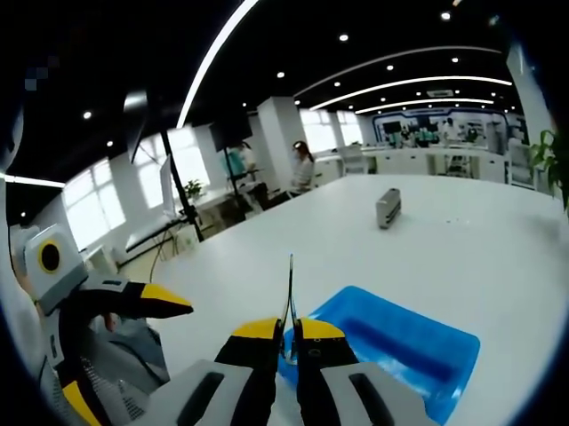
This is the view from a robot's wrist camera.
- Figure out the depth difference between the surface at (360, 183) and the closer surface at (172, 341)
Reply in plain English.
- Depth-wise, the surface at (360, 183) exceeds the surface at (172, 341) by 0.65m.
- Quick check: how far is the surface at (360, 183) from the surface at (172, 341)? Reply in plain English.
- Measured point to point, the surface at (360, 183) and the surface at (172, 341) are 0.95m apart.
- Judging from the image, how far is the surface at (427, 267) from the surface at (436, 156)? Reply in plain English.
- The direct distance between the surface at (427, 267) and the surface at (436, 156) works out to 3.28m.
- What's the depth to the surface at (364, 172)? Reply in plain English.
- The surface at (364, 172) has a depth from the camera of 2.68m.
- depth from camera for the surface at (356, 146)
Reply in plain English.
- Looking through the camera, the surface at (356, 146) is about 2.63m away.
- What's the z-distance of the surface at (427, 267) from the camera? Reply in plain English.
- The distance from the camera to the surface at (427, 267) is 0.24m.
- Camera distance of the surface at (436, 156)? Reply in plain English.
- The distance between the camera and the surface at (436, 156) comes out to 2.24m.
